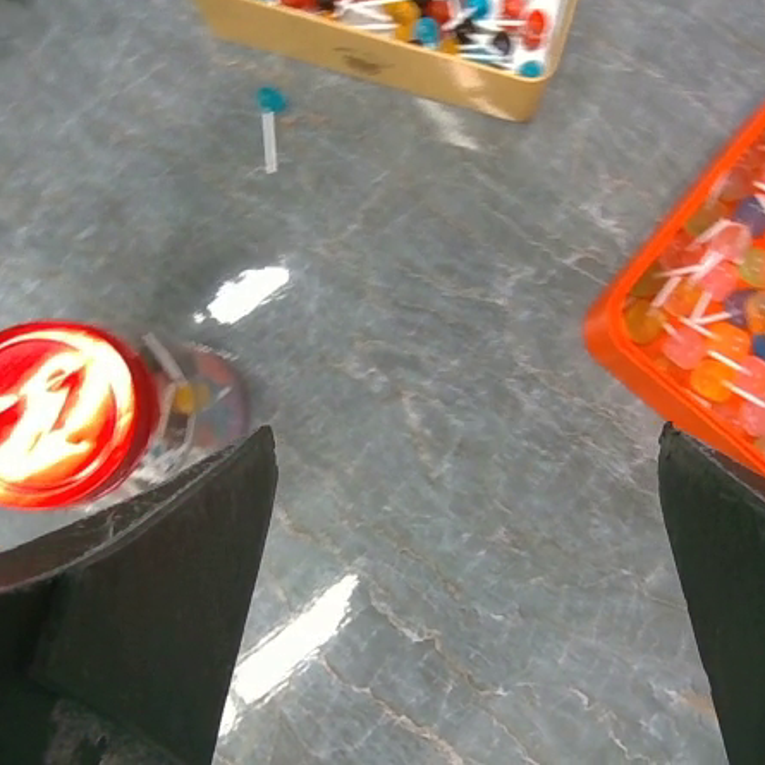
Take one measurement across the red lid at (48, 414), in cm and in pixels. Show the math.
Physical size ~ 6.1 cm
Endpoints: (48, 322), (48, 506)
Size in the image = 506 - 322 = 184 px
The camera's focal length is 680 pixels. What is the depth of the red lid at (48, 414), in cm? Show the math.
Distance from the camera = focal length * physical size / size in the image = 680 * 6.1 / 184 = 22.5 cm
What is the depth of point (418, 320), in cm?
36.2
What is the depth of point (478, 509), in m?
0.36
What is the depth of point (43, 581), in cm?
7.1
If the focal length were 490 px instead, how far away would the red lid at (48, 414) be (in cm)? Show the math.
Distance from the camera = focal length * physical size / size in the image = 490 * 6.1 / 184 = 16.2 cm
